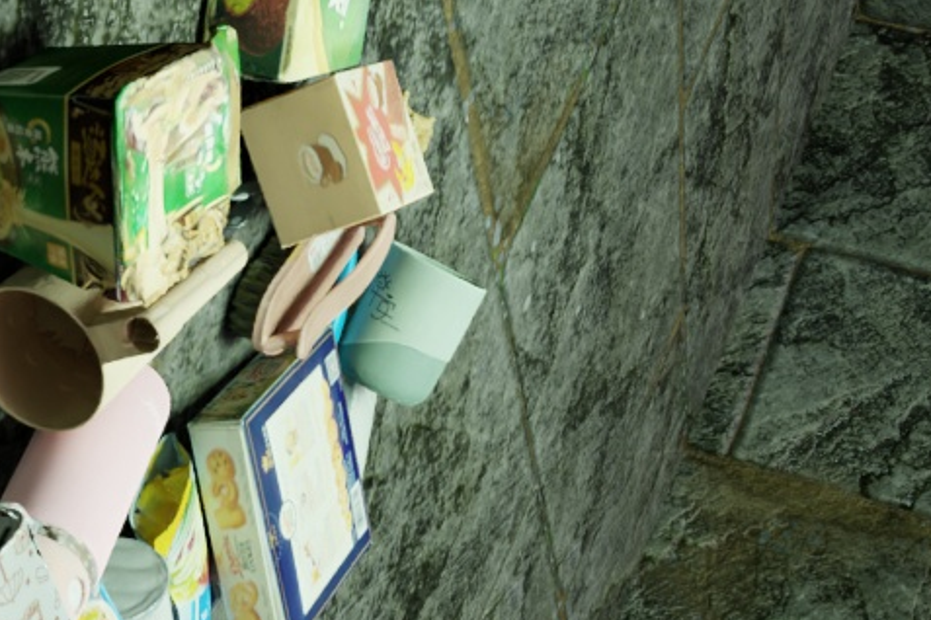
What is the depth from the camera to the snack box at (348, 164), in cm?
116.1
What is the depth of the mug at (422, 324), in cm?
138.3
